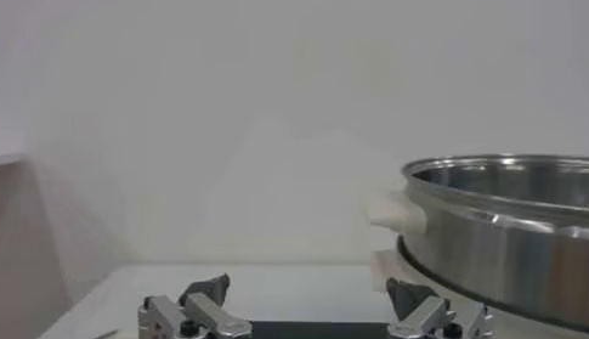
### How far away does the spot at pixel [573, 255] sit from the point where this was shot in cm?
23.2

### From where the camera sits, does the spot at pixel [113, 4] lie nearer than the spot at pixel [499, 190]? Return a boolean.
false

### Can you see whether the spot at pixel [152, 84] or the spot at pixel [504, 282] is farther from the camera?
spot at pixel [152, 84]

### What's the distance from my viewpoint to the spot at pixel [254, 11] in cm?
64.5

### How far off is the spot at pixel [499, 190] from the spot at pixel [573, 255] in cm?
22.8

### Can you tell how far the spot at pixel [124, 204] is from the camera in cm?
71.4

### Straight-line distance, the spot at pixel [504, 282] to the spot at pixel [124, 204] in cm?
63.5

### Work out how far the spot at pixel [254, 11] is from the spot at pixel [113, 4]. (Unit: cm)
22.9

